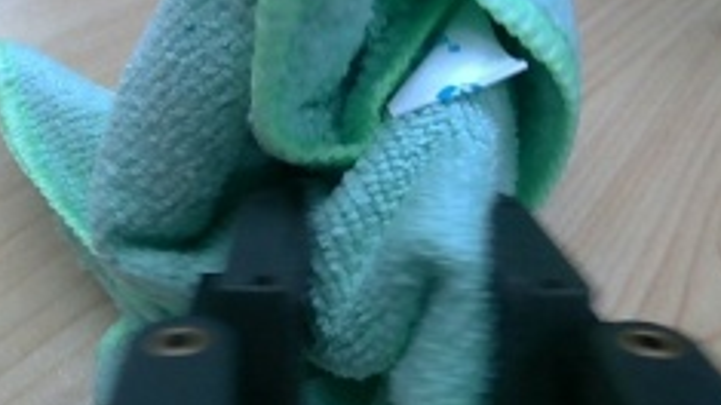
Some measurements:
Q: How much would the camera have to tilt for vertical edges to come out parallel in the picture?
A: about 50 deg
